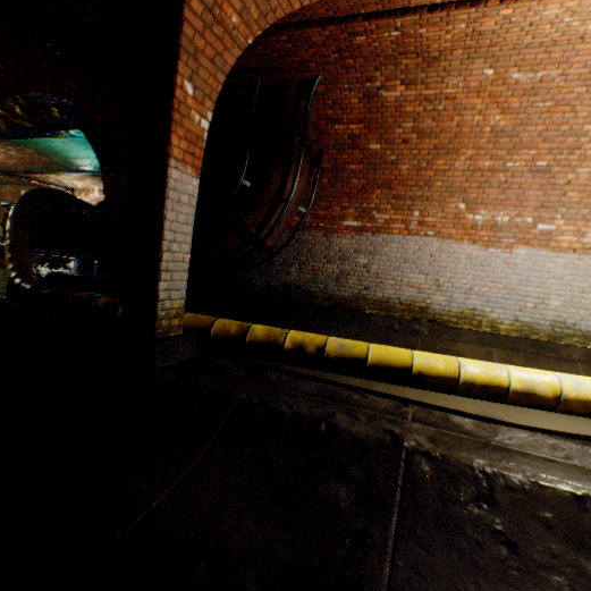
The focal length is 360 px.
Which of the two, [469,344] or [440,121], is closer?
[440,121]

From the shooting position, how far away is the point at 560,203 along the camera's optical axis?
20.9 feet

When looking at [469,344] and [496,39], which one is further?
[469,344]

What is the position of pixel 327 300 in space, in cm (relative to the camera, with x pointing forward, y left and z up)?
(791, -68, -11)

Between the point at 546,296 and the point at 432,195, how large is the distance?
268 cm

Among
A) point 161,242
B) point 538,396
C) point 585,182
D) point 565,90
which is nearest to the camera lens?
point 161,242

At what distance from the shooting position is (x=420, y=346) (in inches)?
269

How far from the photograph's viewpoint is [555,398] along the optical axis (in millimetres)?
3804

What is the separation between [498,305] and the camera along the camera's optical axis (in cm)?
682

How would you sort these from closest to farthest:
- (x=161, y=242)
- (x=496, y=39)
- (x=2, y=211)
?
(x=161, y=242) < (x=496, y=39) < (x=2, y=211)

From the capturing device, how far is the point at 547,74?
17.7 feet

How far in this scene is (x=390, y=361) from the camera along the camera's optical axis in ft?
13.3

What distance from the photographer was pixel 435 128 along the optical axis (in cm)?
648

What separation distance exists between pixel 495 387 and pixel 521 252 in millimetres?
3798

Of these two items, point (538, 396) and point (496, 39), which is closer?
point (538, 396)

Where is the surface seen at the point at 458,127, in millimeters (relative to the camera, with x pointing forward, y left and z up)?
(6349, -2771, 2849)

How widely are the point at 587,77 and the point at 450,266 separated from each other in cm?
324

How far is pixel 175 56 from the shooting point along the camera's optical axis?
2.98m

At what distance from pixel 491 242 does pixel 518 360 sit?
2.15 m

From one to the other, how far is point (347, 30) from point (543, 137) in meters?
3.61

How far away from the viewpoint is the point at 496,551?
1853 mm

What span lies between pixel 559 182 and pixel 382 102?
3.25 meters

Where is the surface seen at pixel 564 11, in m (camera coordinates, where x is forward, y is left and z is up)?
(4.30, -3.04, 3.21)
